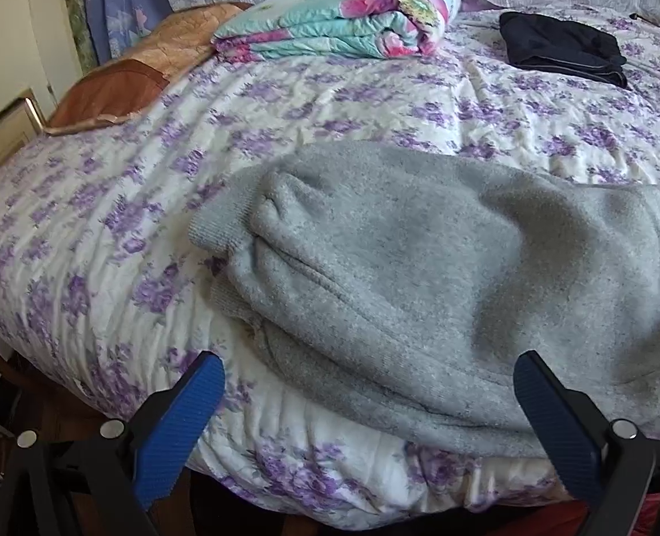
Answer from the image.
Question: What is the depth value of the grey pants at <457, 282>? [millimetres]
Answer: 175mm

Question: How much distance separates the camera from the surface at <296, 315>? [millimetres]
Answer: 151mm

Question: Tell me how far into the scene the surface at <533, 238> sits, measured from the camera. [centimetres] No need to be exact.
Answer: 18cm

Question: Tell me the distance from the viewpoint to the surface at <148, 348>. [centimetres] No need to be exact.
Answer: 21cm

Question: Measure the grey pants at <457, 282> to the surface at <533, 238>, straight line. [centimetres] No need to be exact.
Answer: 6cm

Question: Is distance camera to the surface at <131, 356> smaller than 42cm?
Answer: yep

